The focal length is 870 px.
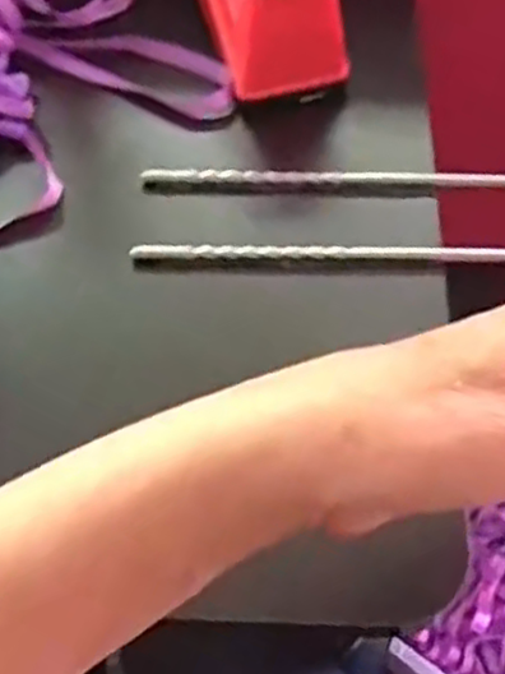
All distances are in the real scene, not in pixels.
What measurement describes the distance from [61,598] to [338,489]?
77 millimetres

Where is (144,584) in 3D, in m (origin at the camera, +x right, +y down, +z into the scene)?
(-0.028, 0.065, 0.229)

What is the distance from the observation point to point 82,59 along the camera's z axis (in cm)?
51.5

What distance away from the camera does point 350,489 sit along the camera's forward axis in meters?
0.209

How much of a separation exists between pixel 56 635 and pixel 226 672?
31.8 cm

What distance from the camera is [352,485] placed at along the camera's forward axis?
0.683ft

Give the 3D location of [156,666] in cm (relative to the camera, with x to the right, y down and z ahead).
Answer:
(-5.7, 19.7, 51.6)

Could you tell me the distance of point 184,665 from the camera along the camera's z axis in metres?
0.519

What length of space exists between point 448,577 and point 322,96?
0.907 ft

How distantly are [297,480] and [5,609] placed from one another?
0.082m

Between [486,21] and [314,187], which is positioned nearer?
[314,187]

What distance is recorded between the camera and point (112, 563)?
0.725 feet

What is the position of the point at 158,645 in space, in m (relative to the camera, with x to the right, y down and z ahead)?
(-0.057, 0.186, 0.522)

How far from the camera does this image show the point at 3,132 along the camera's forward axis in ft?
1.515

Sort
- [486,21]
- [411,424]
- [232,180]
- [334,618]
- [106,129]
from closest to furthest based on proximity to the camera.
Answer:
1. [411,424]
2. [334,618]
3. [232,180]
4. [106,129]
5. [486,21]

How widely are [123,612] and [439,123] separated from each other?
2.083 feet

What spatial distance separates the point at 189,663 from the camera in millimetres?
520

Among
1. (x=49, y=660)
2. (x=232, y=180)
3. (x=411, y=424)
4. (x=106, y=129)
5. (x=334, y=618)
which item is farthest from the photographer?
(x=106, y=129)

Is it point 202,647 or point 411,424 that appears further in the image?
point 202,647

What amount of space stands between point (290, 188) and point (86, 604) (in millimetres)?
270

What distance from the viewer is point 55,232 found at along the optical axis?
439 mm

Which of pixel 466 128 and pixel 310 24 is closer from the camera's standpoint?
pixel 310 24

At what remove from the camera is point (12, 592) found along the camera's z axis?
21.9 cm
